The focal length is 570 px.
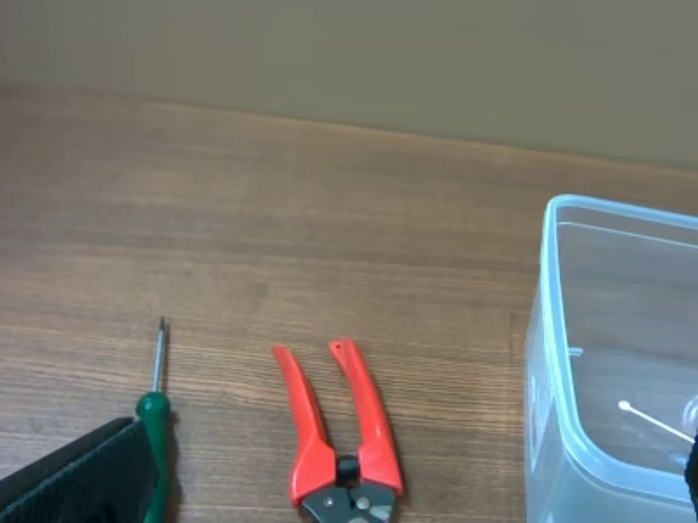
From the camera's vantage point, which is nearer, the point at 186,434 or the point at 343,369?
the point at 186,434

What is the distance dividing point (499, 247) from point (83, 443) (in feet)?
1.27

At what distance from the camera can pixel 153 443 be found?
280mm

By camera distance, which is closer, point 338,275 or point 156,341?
point 156,341

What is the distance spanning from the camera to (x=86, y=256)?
0.41 m

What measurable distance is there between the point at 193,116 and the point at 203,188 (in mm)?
150

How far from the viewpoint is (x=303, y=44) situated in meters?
0.57

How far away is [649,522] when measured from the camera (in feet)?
0.58

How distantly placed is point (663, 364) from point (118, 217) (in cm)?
39.8

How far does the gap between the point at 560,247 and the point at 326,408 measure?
15.9cm

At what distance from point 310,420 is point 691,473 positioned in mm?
218

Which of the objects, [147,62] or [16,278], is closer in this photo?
[16,278]

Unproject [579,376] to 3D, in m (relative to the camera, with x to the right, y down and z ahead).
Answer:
(0.140, 0.070, 0.331)

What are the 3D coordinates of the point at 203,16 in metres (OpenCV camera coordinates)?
(-0.139, -0.238, 0.567)

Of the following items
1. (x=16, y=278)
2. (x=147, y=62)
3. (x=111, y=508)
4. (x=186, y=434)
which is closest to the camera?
(x=111, y=508)

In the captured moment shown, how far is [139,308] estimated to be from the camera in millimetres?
366

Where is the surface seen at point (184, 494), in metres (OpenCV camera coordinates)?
(-0.072, 0.103, 0.267)

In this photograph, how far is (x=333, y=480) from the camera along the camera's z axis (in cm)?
25.7

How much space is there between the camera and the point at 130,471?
3.74 inches

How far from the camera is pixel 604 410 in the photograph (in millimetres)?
312

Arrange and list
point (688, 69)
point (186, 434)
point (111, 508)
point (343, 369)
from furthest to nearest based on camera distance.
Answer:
point (688, 69)
point (343, 369)
point (186, 434)
point (111, 508)

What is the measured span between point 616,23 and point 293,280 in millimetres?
404

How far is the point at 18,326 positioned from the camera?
1.146 feet
